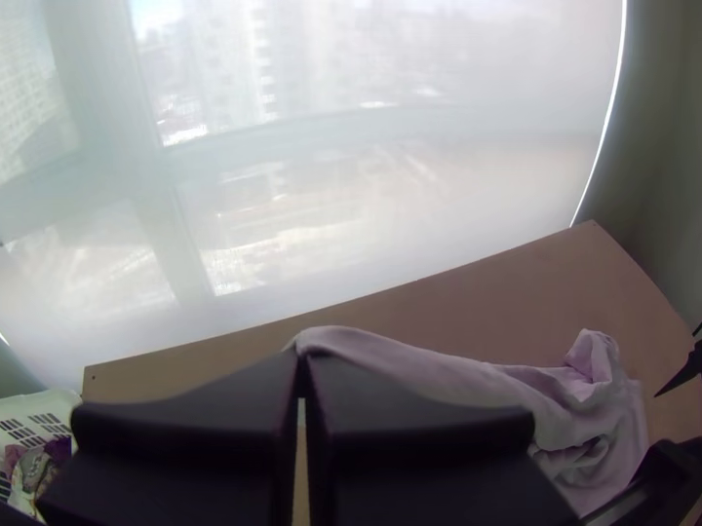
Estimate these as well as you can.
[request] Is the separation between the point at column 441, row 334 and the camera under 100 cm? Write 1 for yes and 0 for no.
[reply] 1
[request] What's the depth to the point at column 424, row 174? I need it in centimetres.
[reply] ~72.5 cm.
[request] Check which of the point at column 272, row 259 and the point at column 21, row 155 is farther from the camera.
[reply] The point at column 272, row 259.
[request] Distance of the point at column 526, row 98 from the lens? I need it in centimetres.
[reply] ~68.2 cm.
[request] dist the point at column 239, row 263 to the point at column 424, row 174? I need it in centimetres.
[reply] ~45.2 cm.
